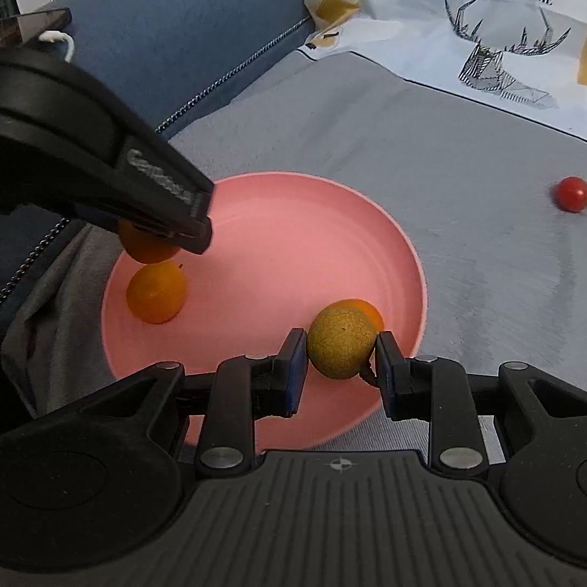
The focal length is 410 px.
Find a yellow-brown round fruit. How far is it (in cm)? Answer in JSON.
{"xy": [341, 343], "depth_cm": 19.1}
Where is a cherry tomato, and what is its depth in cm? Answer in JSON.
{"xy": [573, 193], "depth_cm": 30.9}
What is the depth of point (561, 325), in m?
0.245
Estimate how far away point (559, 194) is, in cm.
31.9
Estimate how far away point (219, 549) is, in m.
0.038
